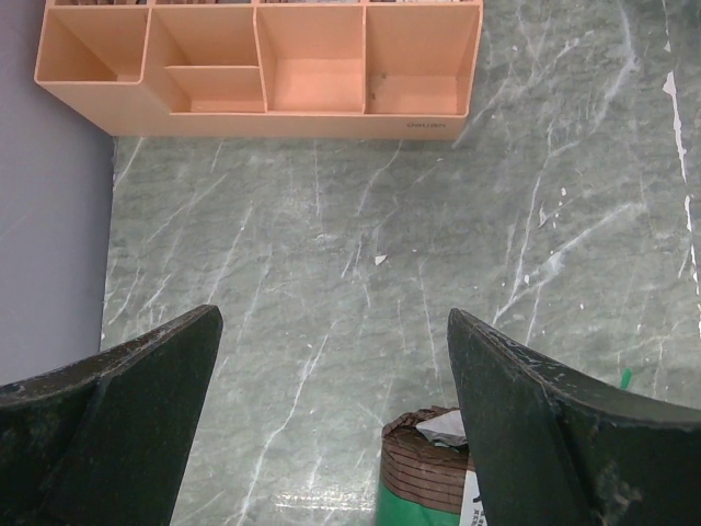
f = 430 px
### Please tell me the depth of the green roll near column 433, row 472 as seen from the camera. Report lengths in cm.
24.0

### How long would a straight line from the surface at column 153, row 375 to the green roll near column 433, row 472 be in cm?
19.0

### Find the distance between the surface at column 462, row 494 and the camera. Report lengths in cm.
22.8

